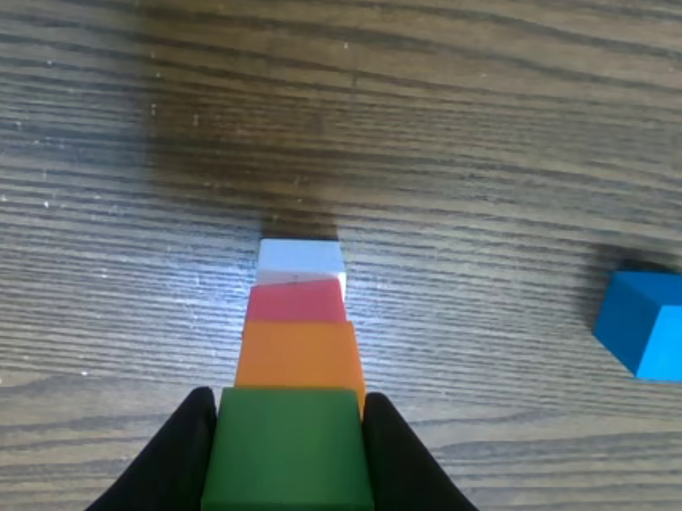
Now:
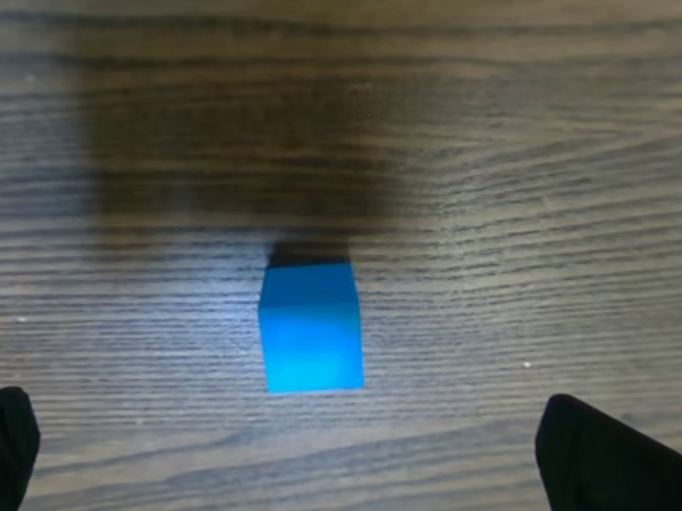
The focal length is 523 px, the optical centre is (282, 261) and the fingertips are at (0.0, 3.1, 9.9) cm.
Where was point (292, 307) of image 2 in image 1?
out of view
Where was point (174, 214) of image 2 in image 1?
[556, 212]
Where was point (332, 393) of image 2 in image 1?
[622, 386]
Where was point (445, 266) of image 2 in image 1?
out of view
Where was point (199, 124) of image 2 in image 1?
[612, 138]
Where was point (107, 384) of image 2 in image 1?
[429, 354]
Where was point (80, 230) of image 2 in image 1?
[469, 213]
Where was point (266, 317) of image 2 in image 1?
[663, 317]
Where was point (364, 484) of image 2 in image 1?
[614, 470]
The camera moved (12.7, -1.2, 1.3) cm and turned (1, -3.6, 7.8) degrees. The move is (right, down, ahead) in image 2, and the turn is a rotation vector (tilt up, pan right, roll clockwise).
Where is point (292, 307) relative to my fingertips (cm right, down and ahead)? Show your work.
In image 1: out of view, so can't triangulate
Depth ≈ 13.1 cm
Right of the camera = (x − centre x) × depth ÷ focal length = (292 − 282) × 13.1 ÷ 523 = 0.3 cm
Down from the camera = (y − centre y) × depth ÷ focal length = (307 − 261) × 13.1 ÷ 523 = 1.2 cm
Offset = (right, down, depth) − fingertips = (0.3, 1.2, 13.1) − (0.0, 3.1, 9.9) = (0.3, -1.9, 3.2) cm
If I closed now, would that point be between the fingertips? no
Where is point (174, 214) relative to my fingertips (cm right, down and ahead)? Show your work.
In image 1: (556, 212)
Lens distortion: small
Corrected for the turn = (556, 212) rotated by (-1, 3.6, -7.8) degrees = (590, 179)
Disparity in x = 590 − 174 = 416 px
Pixels from centre = 590 − 282 = 308 px
Depth = (focal length × move right − pixels from centre × move ahead) ÷ disparity = (523 × 12.7 − 308 × 1.3) ÷ 416 = (6642.1 − 400.4) ÷ 416 = 6241.7 ÷ 416 = 15.0 cm
Right of the camera = (x − centre x) × depth ÷ focal length = (174 − 282) × 15.0 ÷ 523 = -3.1 cm
Down from the camera = (y − centre y) × depth ÷ focal length = (214 − 261) × 15.0 ÷ 523 = -1.3 cm
Offset = (right, down, depth) − fingertips = (-3.1, -1.3, 15.0) − (0.0, 3.1, 9.9) = (-3.1, -4.4, 5.1) cm
If I closed now, would that point be between the fingertips? no
